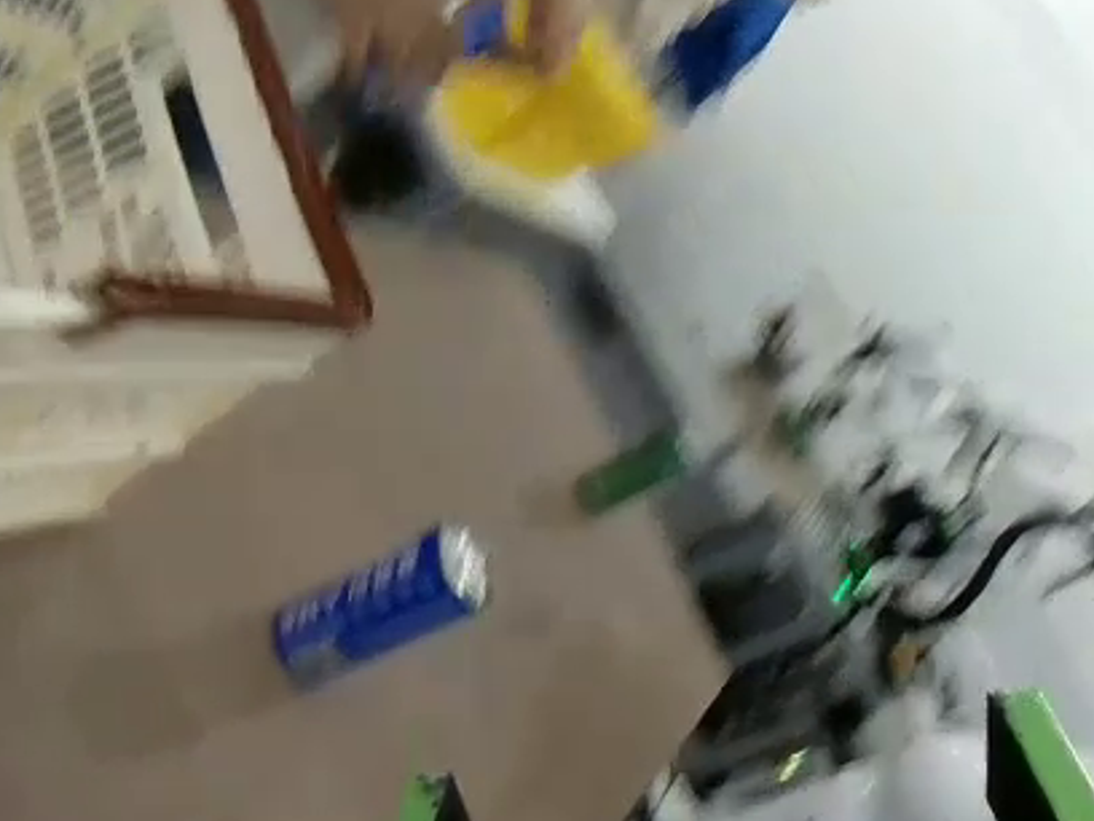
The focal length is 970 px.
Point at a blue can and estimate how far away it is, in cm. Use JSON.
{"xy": [424, 588], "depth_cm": 49.8}
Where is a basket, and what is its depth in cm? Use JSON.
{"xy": [84, 242], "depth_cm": 42.4}
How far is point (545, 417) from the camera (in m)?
1.063
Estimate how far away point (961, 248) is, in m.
4.184
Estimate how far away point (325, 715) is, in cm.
53.6
